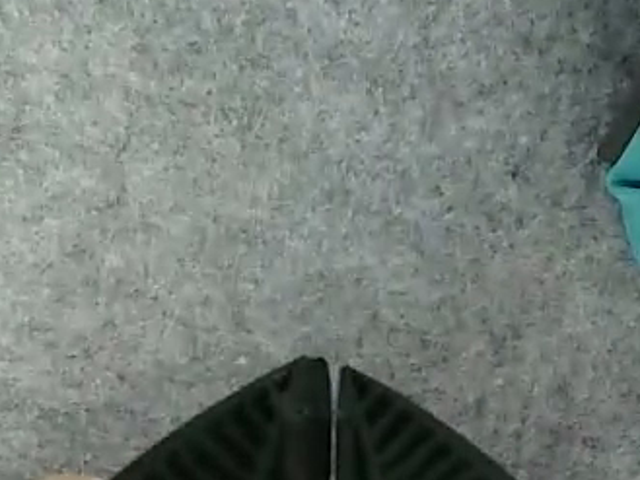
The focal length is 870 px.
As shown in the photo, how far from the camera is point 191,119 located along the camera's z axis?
221 mm

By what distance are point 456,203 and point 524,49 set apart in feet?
0.137

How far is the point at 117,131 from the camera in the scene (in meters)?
0.222

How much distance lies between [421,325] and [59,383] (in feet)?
0.326

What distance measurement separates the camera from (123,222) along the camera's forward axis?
23.0cm

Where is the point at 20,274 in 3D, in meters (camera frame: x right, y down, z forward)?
(-0.077, 0.009, 0.235)

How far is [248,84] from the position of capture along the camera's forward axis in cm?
21.7

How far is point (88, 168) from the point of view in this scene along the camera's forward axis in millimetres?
226

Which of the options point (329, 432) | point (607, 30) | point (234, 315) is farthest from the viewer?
point (234, 315)

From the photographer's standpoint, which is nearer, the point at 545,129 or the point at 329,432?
the point at 329,432

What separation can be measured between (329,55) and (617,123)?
74mm

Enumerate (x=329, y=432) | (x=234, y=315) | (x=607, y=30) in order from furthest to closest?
1. (x=234, y=315)
2. (x=607, y=30)
3. (x=329, y=432)

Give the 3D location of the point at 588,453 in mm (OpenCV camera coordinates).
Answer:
(76, 61, 244)

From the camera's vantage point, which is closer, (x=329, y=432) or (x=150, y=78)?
(x=329, y=432)

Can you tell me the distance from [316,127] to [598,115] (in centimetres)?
7.1

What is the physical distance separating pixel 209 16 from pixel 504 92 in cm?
7.4

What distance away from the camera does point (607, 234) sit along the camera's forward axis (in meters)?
0.224

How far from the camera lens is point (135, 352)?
240 millimetres

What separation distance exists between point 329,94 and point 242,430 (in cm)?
11.9

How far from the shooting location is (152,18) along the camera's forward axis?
0.214 meters

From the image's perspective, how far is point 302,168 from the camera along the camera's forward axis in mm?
223

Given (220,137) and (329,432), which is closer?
(329,432)

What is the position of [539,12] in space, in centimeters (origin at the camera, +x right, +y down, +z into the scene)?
(5.3, -5.5, 20.8)
